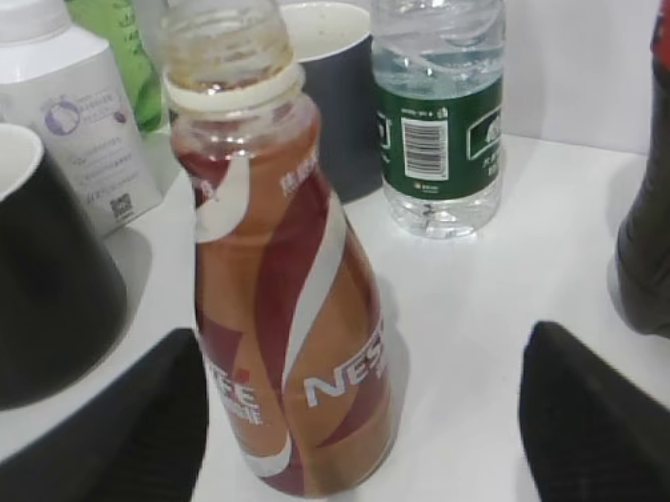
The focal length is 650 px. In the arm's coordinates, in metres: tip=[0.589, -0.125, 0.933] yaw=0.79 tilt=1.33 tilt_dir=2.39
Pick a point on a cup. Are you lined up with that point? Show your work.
Cup: at (32, 282)
Where the gripper would land if lowered straight down: below the picture
Gap right in the picture ≈ -0.128 m
Gap up in the picture ≈ 0.106 m
Picture right, in the arm's axes = (cos(yaw), sin(yaw)) = (cos(0.79), sin(0.79)) = (0.704, 0.710)
Picture up, in the arm's axes = (-sin(yaw), cos(yaw)) = (-0.710, 0.704)
Move = gap right × picture right + gap up × picture up = -0.128 × (0.704, 0.710) + 0.106 × (-0.710, 0.704) = (-0.165, -0.016) m
Goal = tip + move = (0.589, -0.125) + (-0.165, -0.016) = (0.424, -0.141) m
Distance to move = √((-0.165)² + (-0.016)²) = 0.166 m
Lined up (within 0.02 m)? 0.166 ≥ 0.02, so no
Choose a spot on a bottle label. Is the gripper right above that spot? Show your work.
Bottle label: at (438, 143)
Where the gripper would land if lowered straight down: below the picture
Gap right in the picture ≈ 0.030 m
Gap up in the picture ≈ 0.172 m
Picture right, in the arm's axes = (cos(yaw), sin(yaw)) = (cos(0.79), sin(0.79)) = (0.704, 0.710)
Picture up, in the arm's axes = (-sin(yaw), cos(yaw)) = (-0.710, 0.704)
Move = gap right × picture right + gap up × picture up = 0.030 × (0.704, 0.710) + 0.172 × (-0.710, 0.704) = (-0.101, 0.142) m
Goal = tip + move = (0.589, -0.125) + (-0.101, 0.142) = (0.488, 0.017) m
Distance to move = √((-0.101)² + 0.142²) = 0.174 m
Lined up (within 0.02 m)? 0.174 ≥ 0.02, so no
